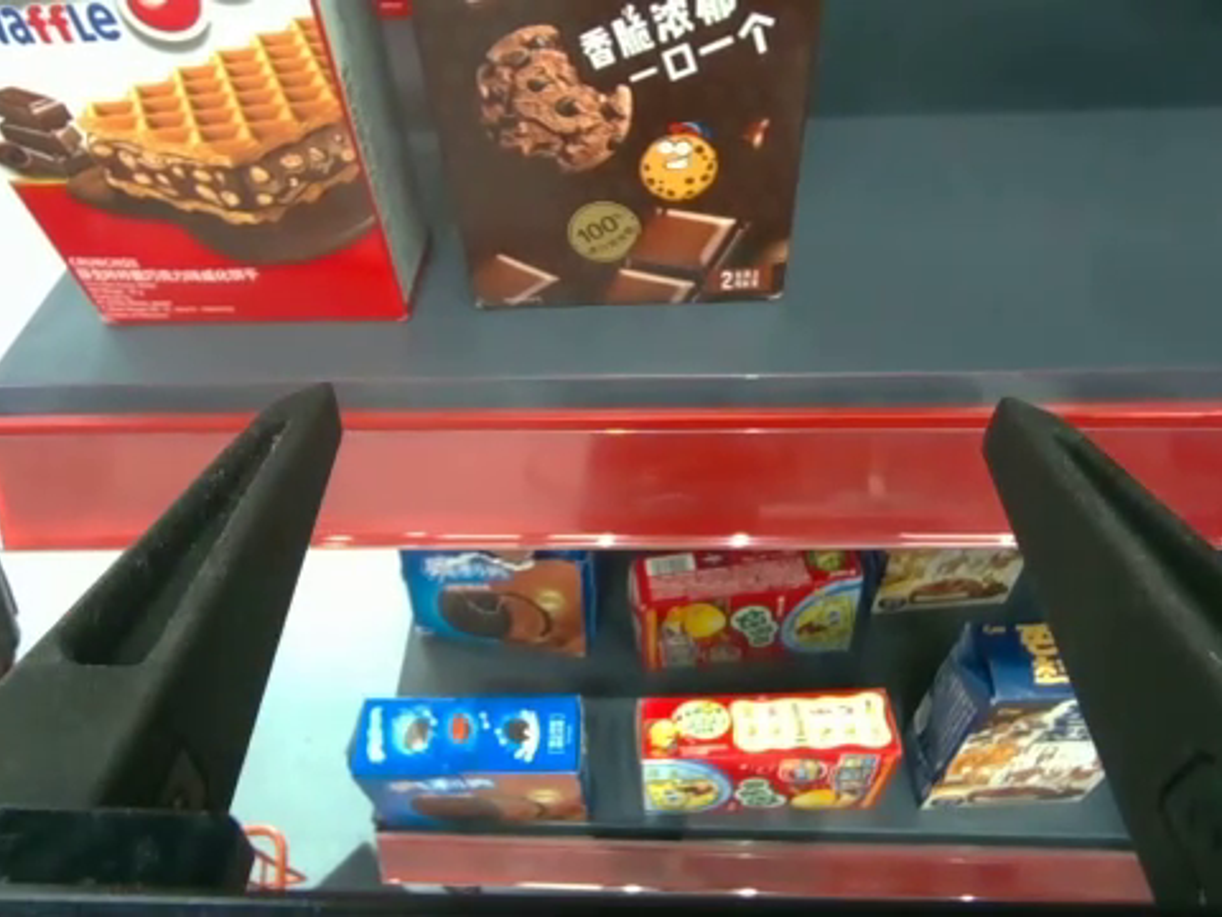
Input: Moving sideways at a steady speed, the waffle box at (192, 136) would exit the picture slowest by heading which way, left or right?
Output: right
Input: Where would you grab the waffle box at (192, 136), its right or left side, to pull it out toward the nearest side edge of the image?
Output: left
